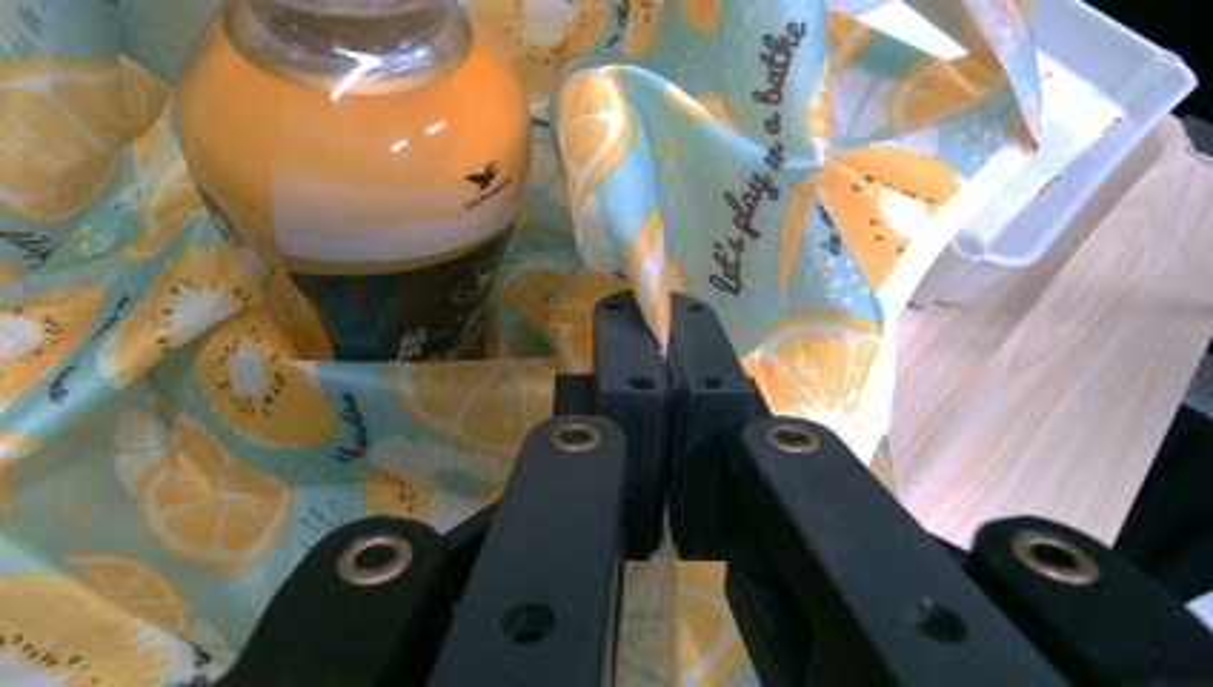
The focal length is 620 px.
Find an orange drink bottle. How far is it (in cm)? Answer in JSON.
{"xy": [364, 173], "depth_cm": 9.5}
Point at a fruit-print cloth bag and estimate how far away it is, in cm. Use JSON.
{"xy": [745, 216], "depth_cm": 12.4}
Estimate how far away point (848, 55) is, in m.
0.147
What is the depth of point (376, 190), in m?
0.096
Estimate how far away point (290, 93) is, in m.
0.091
